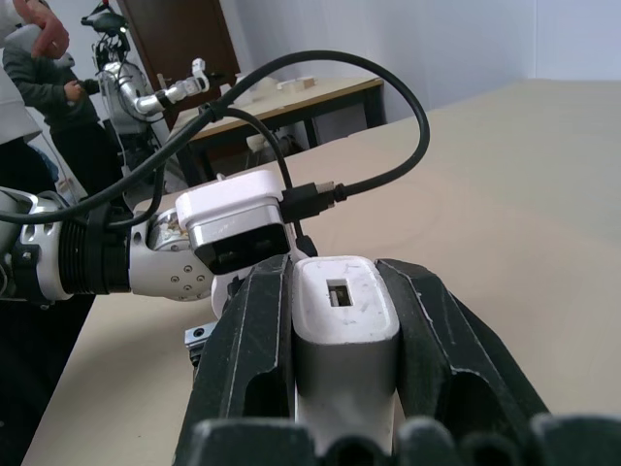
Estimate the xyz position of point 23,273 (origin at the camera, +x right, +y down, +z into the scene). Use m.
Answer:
(-0.176, 0.025, 0.236)

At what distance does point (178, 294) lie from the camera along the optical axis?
0.271m

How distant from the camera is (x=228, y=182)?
6.72 inches

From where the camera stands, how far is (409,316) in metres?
0.073

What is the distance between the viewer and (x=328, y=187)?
0.605 feet

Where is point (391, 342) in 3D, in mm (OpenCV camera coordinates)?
(17, 21, 75)

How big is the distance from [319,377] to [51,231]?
0.231 m

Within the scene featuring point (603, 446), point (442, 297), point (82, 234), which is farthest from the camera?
point (82, 234)

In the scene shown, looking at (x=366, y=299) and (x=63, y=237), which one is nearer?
(x=366, y=299)

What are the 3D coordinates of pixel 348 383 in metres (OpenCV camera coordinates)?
(0.009, 0.031, 0.079)

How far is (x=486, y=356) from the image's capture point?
62 millimetres

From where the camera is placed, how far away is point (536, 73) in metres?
0.749

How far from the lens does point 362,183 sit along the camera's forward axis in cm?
19.2

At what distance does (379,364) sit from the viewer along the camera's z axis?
0.076 m

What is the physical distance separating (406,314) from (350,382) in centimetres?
1.8

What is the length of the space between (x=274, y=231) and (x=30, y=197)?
0.615ft

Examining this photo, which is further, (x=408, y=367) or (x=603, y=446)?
(x=408, y=367)

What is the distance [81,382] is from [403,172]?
26.3cm

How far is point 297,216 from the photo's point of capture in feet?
0.604

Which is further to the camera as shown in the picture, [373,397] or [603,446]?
[373,397]

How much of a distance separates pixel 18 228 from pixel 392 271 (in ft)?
0.830

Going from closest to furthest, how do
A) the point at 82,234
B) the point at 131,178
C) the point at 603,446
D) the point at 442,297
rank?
1. the point at 603,446
2. the point at 442,297
3. the point at 131,178
4. the point at 82,234
